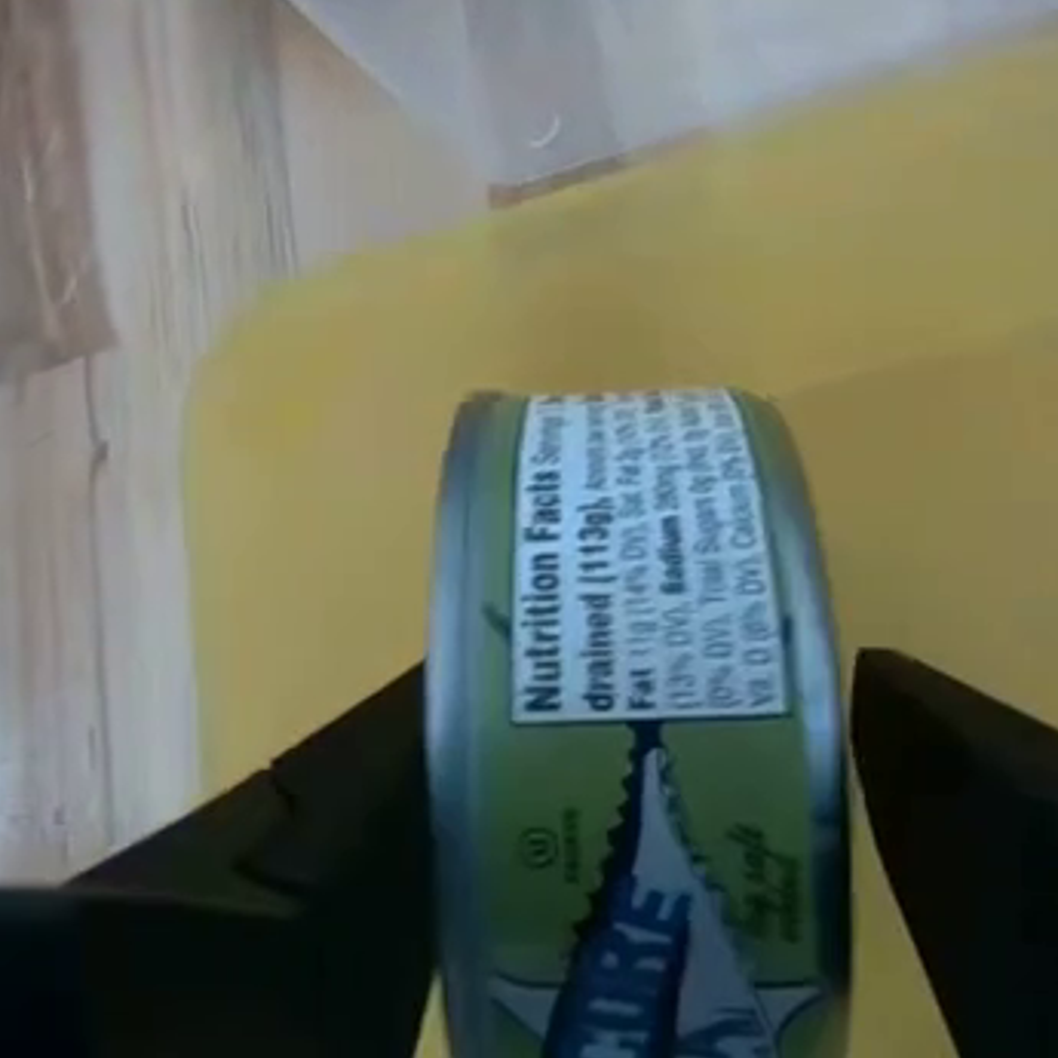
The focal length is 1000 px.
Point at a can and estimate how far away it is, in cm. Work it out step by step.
Pixel: (636, 691)
Endpoints: (427, 728), (841, 724)
Span in the image = sqrt((841 - 427)^2 + (728 - 724)^2) = 414 px
Actual span: about 3.3 cm
Depth = focal length * actual span / span in the image = 1000 * 3.3 / 414 = 8.0 cm
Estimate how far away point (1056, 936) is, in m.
0.07
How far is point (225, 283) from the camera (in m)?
0.21
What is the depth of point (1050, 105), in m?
0.16
